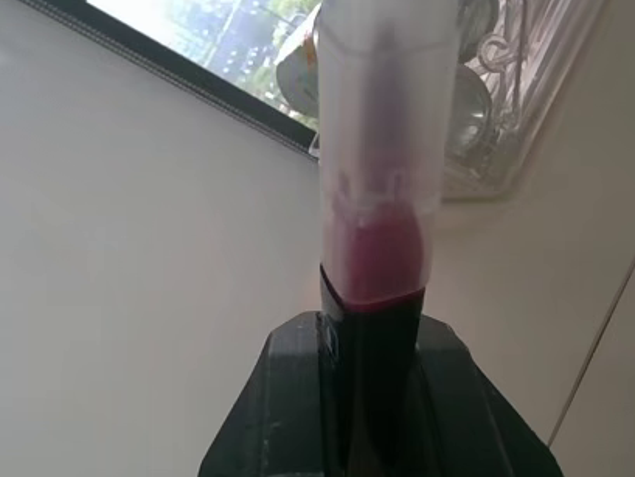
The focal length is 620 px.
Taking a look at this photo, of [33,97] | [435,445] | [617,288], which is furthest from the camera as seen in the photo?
[33,97]

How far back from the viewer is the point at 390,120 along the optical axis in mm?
61

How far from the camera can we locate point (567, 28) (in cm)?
32.0

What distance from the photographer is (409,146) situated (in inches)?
2.44

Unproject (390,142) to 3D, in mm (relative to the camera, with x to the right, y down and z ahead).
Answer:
(7, -9, 62)

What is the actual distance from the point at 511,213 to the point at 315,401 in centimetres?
27.4

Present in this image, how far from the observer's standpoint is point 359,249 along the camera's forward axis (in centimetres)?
6.5

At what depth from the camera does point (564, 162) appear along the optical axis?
0.306 metres

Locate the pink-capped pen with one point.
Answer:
(376, 171)

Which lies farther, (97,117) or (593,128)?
(97,117)

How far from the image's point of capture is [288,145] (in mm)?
643

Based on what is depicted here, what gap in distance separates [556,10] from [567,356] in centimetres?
18.1

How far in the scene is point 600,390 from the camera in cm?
21.8

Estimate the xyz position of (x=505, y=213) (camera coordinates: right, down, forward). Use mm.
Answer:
(98, -13, 327)

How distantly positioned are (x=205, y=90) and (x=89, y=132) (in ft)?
0.397

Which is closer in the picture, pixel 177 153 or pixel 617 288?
pixel 617 288

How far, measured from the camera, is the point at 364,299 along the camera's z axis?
67mm

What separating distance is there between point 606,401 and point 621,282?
48 millimetres
